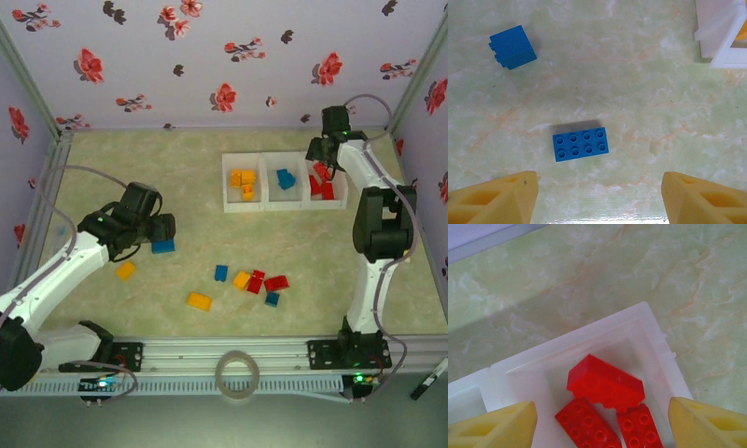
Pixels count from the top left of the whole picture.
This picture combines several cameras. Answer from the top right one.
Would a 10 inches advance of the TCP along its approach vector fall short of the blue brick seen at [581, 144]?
no

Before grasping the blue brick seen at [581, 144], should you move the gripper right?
no

